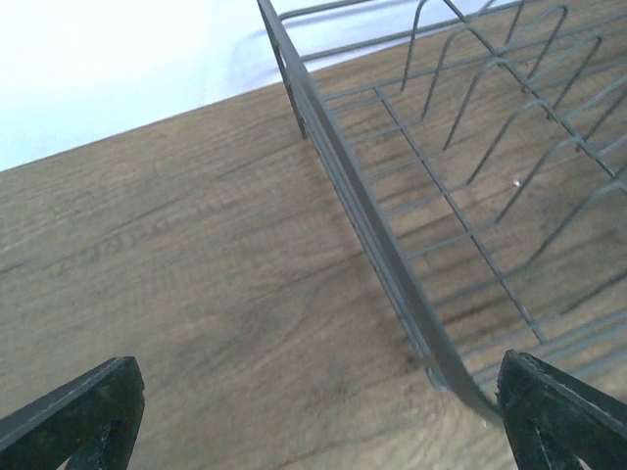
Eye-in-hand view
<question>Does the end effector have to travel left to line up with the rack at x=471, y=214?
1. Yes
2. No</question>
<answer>2</answer>
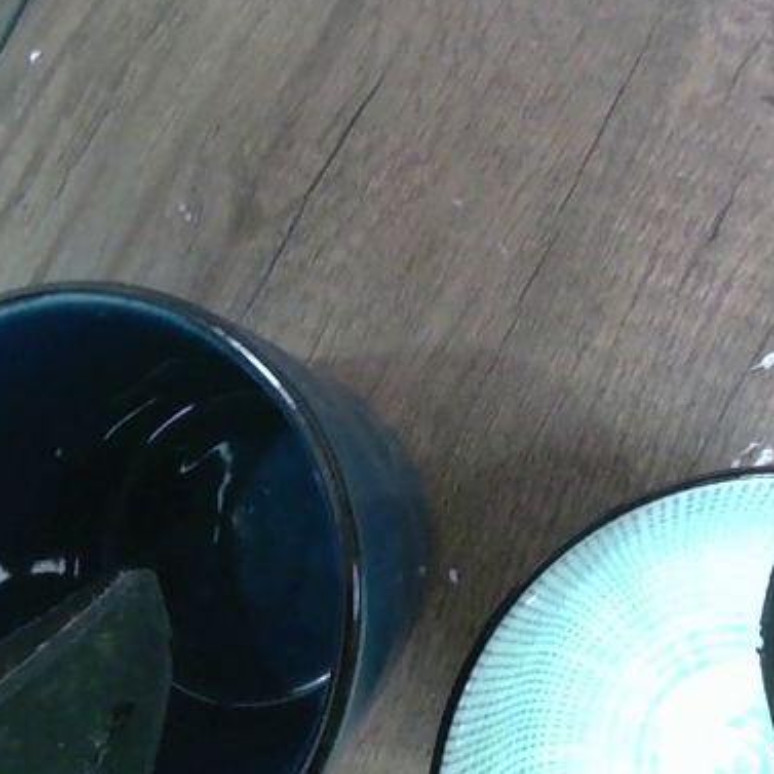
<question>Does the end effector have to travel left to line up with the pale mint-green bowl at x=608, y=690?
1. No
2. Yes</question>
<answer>1</answer>
